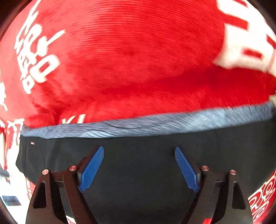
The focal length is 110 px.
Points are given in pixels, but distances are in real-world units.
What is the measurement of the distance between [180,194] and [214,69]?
19.3cm

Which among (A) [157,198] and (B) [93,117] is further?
(B) [93,117]

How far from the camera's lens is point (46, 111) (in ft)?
0.683

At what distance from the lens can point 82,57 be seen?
103 mm

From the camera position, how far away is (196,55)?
0.105 meters

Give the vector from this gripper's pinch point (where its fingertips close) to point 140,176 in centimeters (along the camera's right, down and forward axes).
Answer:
(0.4, 4.9, 0.4)

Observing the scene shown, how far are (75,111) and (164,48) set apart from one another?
0.217 m

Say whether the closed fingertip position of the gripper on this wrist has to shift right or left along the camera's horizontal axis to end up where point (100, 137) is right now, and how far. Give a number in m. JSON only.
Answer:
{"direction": "left", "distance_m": 0.066}

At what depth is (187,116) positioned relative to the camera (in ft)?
0.510

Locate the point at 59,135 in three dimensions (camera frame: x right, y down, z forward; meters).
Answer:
(-0.199, 0.044, 0.212)

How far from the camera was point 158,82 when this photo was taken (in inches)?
6.20

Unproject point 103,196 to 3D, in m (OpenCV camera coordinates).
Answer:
(-0.057, 0.130, 0.132)

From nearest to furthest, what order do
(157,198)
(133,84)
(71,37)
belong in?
(71,37) < (157,198) < (133,84)

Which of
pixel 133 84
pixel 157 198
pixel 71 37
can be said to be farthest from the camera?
pixel 133 84

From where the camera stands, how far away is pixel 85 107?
0.207m

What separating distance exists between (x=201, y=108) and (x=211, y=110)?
0.021m

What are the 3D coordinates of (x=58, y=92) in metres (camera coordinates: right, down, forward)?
(-0.151, -0.047, 0.153)

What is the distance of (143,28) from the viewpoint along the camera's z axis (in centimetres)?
7.9

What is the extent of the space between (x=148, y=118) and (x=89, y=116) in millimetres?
123

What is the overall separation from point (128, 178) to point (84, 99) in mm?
160

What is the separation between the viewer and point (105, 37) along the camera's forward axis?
0.085 metres

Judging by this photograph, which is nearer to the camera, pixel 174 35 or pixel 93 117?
pixel 174 35

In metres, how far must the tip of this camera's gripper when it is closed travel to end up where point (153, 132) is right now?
0.036

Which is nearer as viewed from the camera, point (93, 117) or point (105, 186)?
point (105, 186)

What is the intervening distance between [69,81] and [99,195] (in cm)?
19.2

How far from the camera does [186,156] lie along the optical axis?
0.292ft

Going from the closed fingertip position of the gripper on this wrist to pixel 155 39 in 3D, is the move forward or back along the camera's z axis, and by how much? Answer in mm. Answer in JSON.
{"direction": "back", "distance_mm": 41}
